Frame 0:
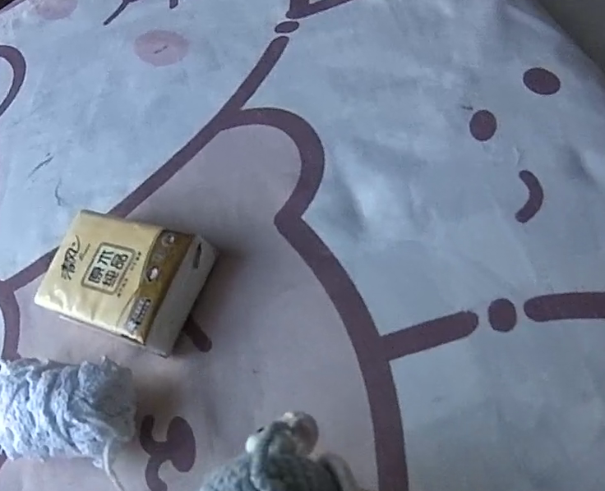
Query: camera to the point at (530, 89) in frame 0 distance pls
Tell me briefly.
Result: I'd estimate 28.6 centimetres.
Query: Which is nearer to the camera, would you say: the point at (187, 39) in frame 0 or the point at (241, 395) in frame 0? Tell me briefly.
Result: the point at (241, 395) in frame 0
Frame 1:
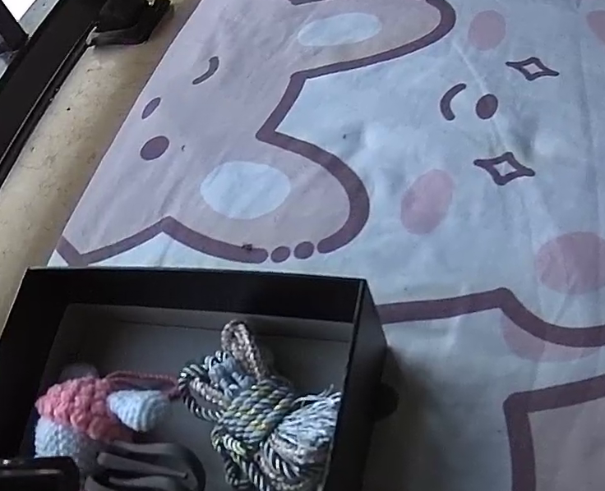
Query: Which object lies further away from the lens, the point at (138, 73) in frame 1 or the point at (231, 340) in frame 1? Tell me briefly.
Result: My answer is the point at (138, 73) in frame 1.
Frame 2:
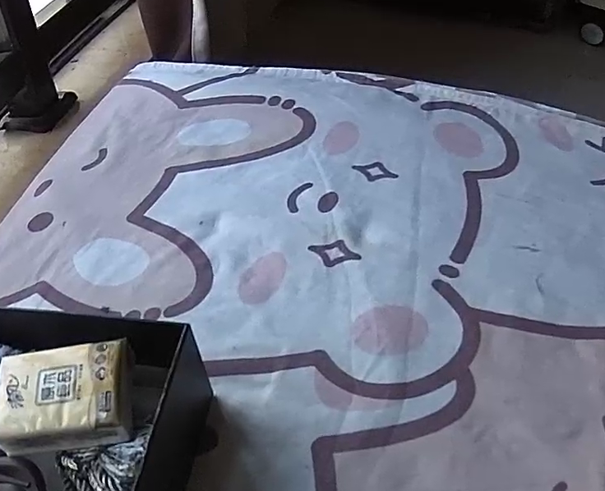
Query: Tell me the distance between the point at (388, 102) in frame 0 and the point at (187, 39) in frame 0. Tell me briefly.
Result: About 14.3 centimetres apart.
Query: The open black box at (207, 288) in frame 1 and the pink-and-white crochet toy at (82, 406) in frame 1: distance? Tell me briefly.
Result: Estimated: 8.6 centimetres.
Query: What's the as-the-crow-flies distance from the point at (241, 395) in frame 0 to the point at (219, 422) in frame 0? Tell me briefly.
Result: roughly 1.5 centimetres
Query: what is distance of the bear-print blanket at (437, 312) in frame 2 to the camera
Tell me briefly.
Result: It's 39.0 centimetres away.
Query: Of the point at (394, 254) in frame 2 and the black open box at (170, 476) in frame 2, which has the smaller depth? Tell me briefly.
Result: I'd say the black open box at (170, 476) in frame 2.
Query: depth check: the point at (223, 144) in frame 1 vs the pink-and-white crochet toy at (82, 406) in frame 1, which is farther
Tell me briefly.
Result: That would be the point at (223, 144) in frame 1.
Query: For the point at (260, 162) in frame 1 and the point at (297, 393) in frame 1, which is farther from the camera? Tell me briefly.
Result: The point at (260, 162) in frame 1 is more distant.
